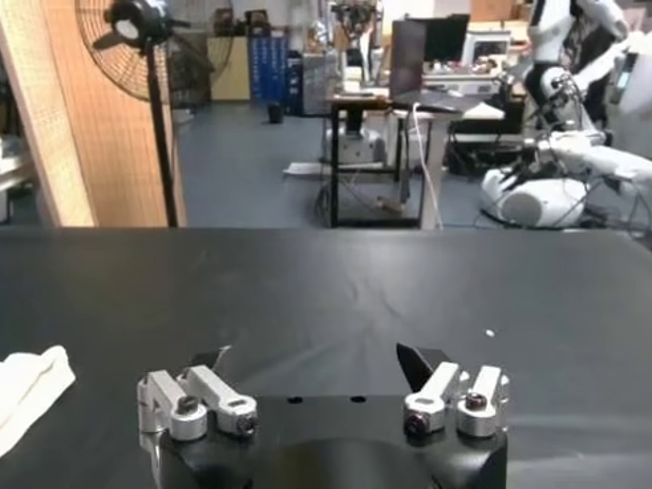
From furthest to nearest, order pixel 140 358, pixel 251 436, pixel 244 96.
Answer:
pixel 244 96
pixel 140 358
pixel 251 436

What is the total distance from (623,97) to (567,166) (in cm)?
35.6

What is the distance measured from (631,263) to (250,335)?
44.3 cm

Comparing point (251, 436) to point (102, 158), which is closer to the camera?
point (251, 436)

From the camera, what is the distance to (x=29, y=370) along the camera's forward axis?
1.030ft

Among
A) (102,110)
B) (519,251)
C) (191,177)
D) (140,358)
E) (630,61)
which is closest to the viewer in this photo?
(140,358)

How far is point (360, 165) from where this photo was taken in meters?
3.54

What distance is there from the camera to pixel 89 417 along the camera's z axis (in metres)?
0.30

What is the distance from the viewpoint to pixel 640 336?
0.40 metres

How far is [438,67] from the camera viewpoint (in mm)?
3575

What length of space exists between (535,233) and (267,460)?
549 mm

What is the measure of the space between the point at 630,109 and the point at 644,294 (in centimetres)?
130.2

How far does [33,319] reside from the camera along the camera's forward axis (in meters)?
0.41

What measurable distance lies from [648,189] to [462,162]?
230.9 centimetres

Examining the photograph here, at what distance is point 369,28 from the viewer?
383.4cm

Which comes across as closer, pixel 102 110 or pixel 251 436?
pixel 251 436

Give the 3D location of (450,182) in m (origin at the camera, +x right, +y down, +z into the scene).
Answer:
(0.932, -0.463, 3.367)

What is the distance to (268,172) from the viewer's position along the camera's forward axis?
3654mm

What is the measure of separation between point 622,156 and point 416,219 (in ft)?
4.22

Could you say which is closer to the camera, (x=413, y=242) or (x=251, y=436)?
(x=251, y=436)

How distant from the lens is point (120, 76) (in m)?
1.49

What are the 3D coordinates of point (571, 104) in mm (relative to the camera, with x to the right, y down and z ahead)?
(1188, -679, 2204)

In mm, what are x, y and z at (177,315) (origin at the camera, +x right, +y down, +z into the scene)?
(-146, 69, 417)
